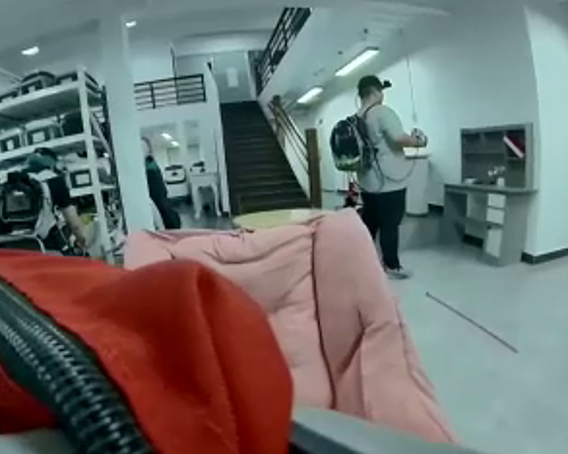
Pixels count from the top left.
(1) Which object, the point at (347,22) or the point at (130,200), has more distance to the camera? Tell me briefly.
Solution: That would be the point at (347,22).
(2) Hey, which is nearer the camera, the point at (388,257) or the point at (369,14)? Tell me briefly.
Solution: The point at (388,257) is the nearer one.
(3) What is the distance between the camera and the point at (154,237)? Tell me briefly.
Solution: The depth is 74 centimeters.
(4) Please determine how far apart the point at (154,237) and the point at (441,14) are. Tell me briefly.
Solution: Approximately 409 centimeters.
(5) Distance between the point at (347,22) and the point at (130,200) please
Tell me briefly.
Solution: Around 376 centimeters.
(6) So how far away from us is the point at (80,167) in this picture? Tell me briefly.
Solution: Roughly 209 centimeters.
